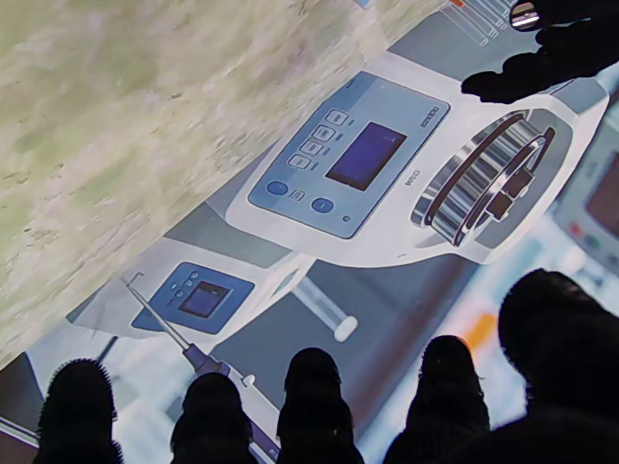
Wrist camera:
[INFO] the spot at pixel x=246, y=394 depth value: 22.0 inches
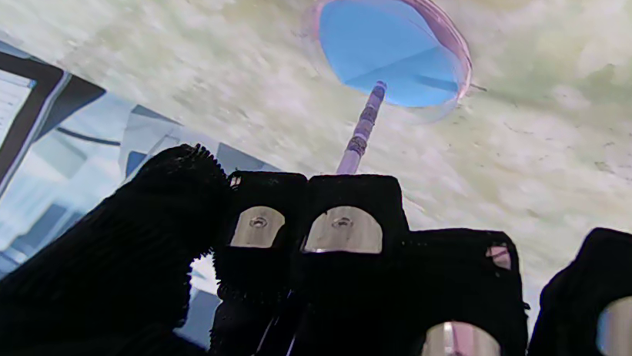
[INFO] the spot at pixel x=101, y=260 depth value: 2.9 inches
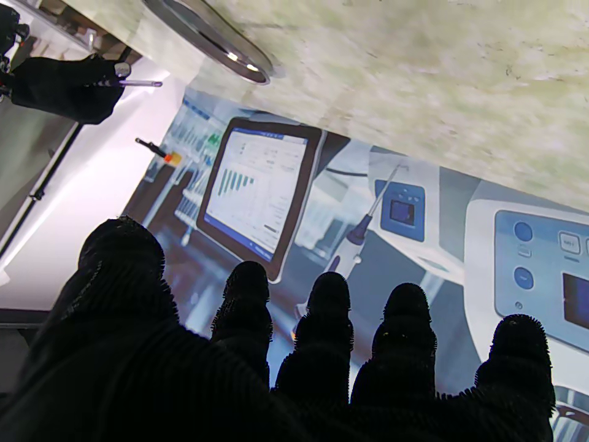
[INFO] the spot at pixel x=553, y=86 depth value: 9.1 inches
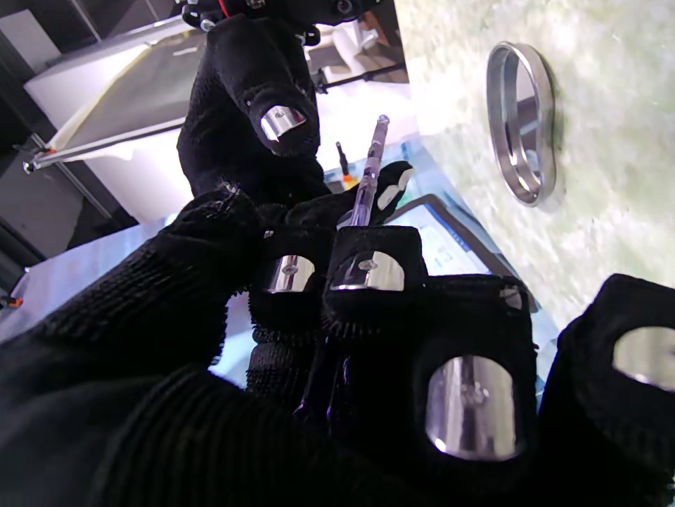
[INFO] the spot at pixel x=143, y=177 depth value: 119.0 inches
